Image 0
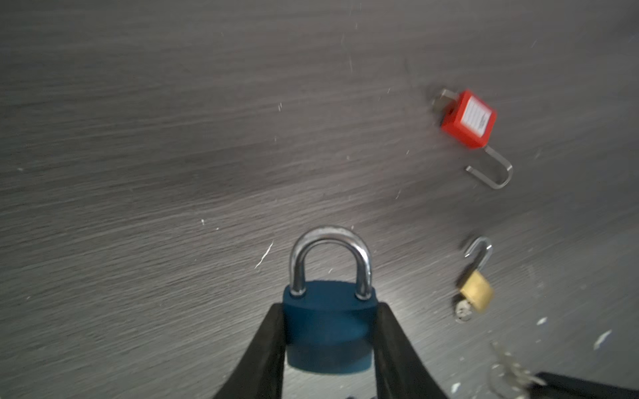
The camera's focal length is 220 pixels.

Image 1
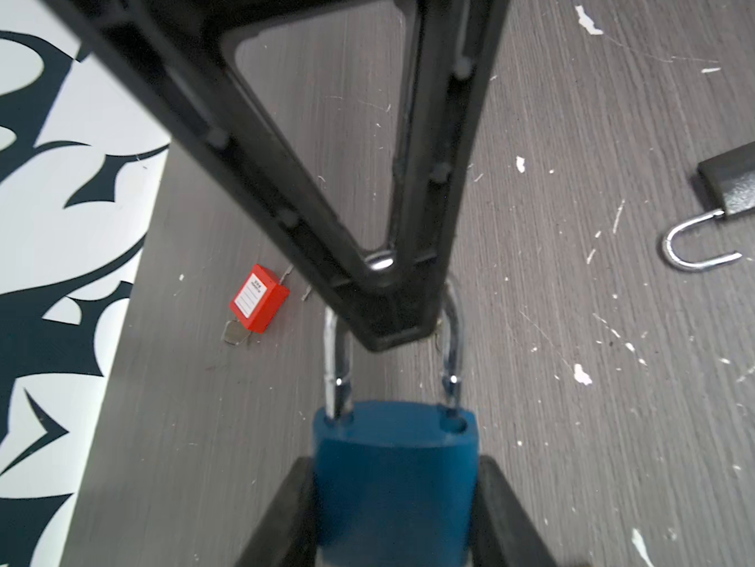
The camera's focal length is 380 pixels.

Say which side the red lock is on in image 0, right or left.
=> Right
